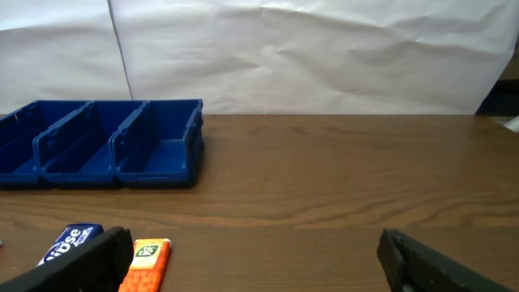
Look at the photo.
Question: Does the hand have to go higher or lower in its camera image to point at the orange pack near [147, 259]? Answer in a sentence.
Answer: Go down.

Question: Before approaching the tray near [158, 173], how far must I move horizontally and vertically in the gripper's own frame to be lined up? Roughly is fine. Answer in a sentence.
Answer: Move the gripper 6in left and 5in down.

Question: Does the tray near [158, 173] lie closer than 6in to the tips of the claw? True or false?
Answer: False.

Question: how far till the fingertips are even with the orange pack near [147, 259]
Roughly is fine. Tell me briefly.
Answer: 4in.

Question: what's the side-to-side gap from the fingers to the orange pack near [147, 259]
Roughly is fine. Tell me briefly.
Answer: Maybe 4in left.

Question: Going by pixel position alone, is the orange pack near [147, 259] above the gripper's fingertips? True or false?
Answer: False.

